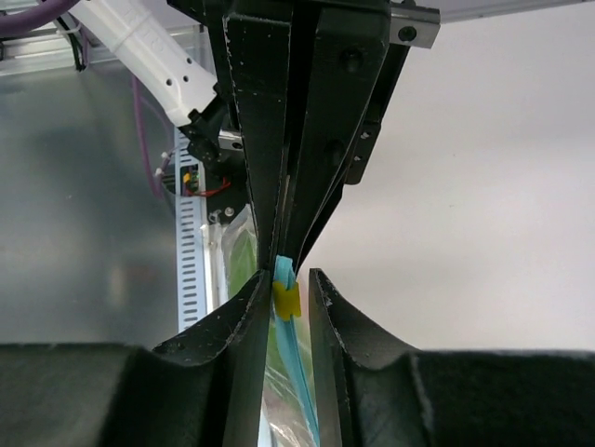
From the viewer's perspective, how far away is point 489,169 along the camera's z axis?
21.67 inches

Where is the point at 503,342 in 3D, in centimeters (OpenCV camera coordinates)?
(26.5, 14.8, 46.4)

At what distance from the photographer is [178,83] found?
1.344 ft

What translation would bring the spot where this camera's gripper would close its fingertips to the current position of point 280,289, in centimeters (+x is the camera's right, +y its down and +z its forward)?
(-0.3, 0.5, 0.1)

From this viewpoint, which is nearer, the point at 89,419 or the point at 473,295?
the point at 89,419

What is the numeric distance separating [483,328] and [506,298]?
0.172 feet

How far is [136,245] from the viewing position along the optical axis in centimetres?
54.0

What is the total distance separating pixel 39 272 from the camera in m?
0.53

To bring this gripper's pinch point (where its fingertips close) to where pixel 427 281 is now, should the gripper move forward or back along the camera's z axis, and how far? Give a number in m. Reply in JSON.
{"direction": "forward", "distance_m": 0.347}

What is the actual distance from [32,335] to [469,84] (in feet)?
2.54

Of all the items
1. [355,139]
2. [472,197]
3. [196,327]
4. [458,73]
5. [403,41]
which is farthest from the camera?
[458,73]

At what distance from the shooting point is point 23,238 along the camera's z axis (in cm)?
55.3

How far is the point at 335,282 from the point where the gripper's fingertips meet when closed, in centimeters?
36.4

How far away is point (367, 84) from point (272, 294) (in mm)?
88

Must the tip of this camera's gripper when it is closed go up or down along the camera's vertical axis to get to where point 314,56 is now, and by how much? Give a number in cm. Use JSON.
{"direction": "up", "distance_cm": 7.4}

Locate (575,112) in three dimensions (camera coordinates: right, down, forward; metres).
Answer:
(0.447, -0.183, 0.578)

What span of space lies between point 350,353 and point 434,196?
51.4 centimetres

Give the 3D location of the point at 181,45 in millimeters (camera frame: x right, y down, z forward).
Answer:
(-216, -338, 673)

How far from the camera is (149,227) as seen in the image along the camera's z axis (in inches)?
21.64

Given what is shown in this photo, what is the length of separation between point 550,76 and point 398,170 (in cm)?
32.1

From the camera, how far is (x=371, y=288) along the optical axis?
19.60 inches

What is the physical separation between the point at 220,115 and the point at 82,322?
13.56 inches

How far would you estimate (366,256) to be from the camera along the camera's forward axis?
1.687ft

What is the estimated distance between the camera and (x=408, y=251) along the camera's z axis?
1.682 ft

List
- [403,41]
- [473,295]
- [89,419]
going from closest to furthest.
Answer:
[89,419], [403,41], [473,295]

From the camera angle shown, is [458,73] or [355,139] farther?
[458,73]

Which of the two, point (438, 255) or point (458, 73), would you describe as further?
point (458, 73)
